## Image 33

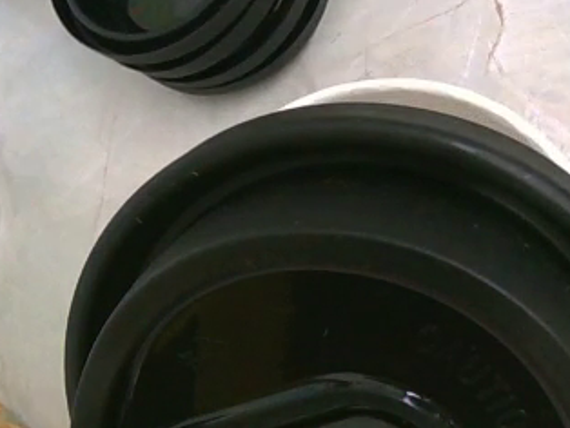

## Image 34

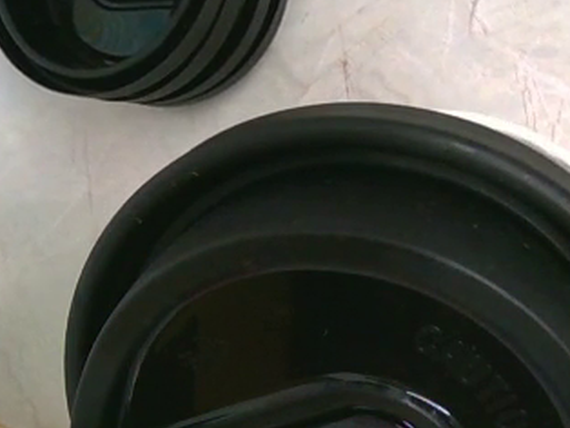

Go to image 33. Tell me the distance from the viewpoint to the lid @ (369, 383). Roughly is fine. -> 83 millimeters
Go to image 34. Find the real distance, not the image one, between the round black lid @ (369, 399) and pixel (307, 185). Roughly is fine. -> 28 millimeters
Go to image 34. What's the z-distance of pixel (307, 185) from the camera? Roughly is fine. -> 92 millimeters
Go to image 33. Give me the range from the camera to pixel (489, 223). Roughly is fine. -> 85 millimeters
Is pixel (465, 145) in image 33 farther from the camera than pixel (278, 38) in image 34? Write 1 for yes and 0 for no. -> 0
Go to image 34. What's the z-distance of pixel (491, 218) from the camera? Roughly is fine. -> 88 millimeters
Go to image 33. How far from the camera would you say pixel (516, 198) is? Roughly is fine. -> 87 millimeters
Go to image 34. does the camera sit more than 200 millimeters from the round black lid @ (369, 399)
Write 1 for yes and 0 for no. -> 0
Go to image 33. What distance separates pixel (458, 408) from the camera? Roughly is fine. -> 81 millimeters
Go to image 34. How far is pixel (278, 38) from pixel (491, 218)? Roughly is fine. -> 186 millimeters
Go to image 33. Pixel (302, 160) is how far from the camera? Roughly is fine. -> 95 millimeters
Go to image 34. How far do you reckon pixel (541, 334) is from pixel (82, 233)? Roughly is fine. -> 242 millimeters
